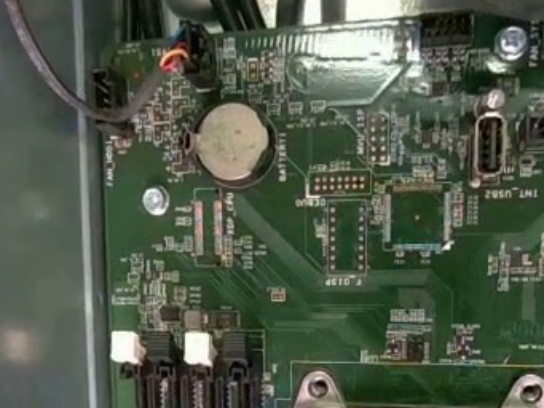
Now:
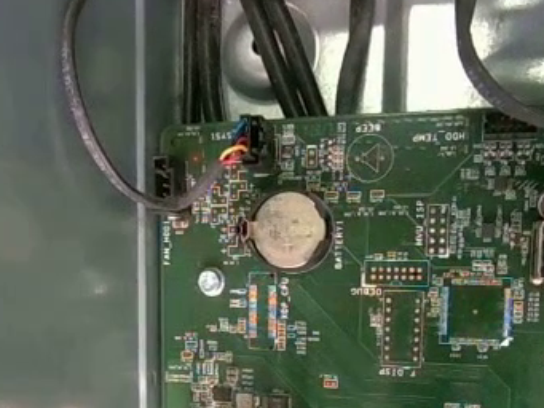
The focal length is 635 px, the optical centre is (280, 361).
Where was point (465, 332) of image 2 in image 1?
[407, 238]
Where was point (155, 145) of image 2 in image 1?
[94, 62]
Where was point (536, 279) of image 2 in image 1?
[474, 182]
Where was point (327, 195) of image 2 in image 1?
[269, 107]
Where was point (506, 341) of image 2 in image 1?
[448, 245]
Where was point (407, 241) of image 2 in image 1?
[349, 150]
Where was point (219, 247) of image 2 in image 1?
[163, 165]
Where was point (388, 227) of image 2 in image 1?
[330, 137]
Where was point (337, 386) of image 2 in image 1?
[285, 299]
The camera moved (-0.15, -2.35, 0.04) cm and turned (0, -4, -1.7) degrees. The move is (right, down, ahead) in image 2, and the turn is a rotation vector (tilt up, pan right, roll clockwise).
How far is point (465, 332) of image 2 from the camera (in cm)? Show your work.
Match in image 1: (407, 238)
Lens distortion: small
With the camera's turn undone = (407, 238) rotated by (0, 4, 1.7) degrees = (458, 240)
Parallax in y = 240 − 332 = -92 px
Pixels from centre = 240 − 361 = -121 px
Depth = (focal length × move down − pixels from centre × move ahead) / parallax = (635 × (-2.35) − (-121) × 0.04) / (-92) = (-1492.25 − (-4.84)) / (-92) = -1487.41 / (-92) = 16.2 cm
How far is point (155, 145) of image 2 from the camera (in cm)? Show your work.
Match in image 1: (94, 62)
Lens distortion: small
With the camera's turn undone = (94, 62) rotated by (0, 4, 1.7) degrees = (150, 63)
Parallax in y = 63 − 145 = -82 px
Pixels from centre = 63 − 361 = -298 px
Depth = (focal length × move down − pixels from centre × move ahead) / parallax = (635 × (-2.35) − (-298) × 0.04) / (-82) = (-1492.25 − (-11.92)) / (-82) = -1480.33 / (-82) = 18.1 cm
